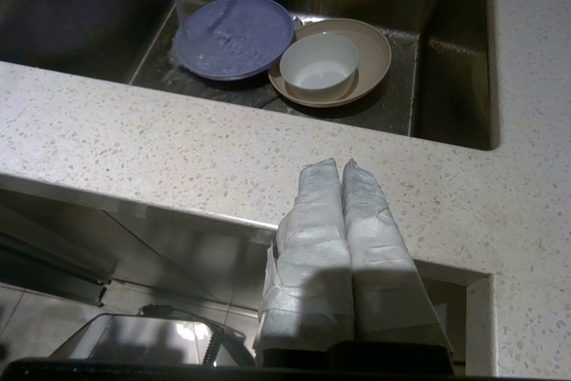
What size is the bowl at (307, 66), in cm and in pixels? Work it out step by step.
Actual size: about 12.2 cm
Endpoints: (280, 66), (356, 66)
Size in pixels = 356 - 280 = 76 px
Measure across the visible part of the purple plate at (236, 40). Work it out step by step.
Actual size: about 19.5 cm
Endpoints: (174, 40), (291, 40)
Size in pixels = 291 - 174 = 117 px
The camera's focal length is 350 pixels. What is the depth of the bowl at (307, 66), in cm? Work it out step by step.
Distance = focal length * actual size / size in pixels = 350 * 12.2 / 76 = 56.2 cm
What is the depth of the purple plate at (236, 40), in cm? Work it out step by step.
Distance = focal length * actual size / size in pixels = 350 * 19.5 / 117 = 58.3 cm
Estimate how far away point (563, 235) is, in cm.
23.1
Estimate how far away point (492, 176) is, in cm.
25.1
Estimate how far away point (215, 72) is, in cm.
54.5
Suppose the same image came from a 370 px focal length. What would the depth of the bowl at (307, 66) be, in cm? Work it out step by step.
Distance = focal length * actual size / size in pixels = 370 * 12.2 / 76 = 59.4 cm
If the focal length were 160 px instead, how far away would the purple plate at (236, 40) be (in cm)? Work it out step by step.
Distance = focal length * actual size / size in pixels = 160 * 19.5 / 117 = 26.7 cm
